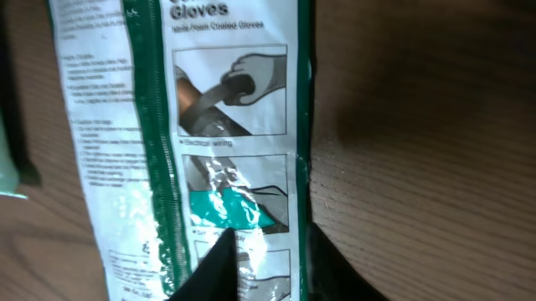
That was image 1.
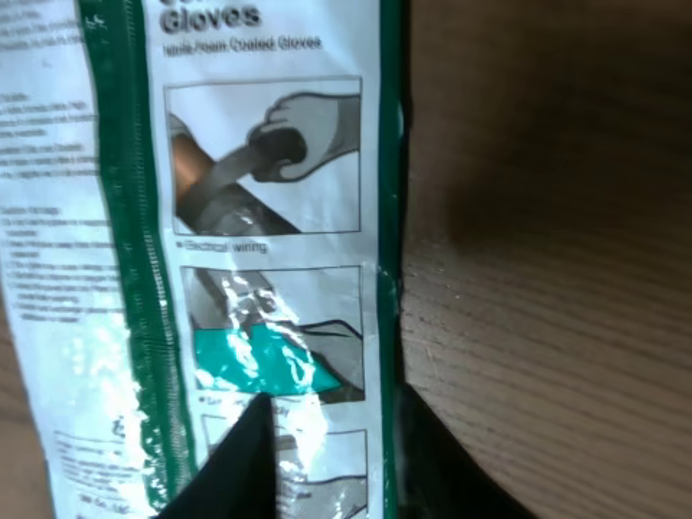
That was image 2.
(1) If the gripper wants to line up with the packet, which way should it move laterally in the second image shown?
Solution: left
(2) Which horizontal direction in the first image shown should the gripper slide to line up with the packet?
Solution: left
